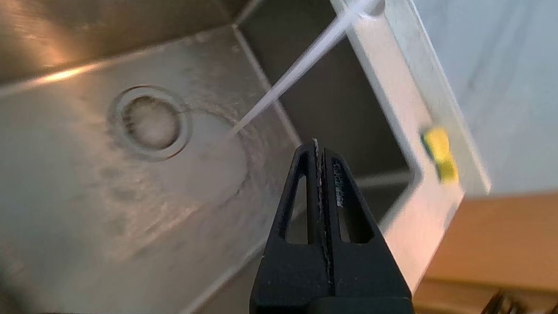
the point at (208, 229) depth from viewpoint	505 mm
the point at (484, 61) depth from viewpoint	487 mm
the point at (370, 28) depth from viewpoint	514 mm
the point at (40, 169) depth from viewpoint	391 mm
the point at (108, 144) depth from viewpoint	445 mm
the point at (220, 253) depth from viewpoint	507 mm
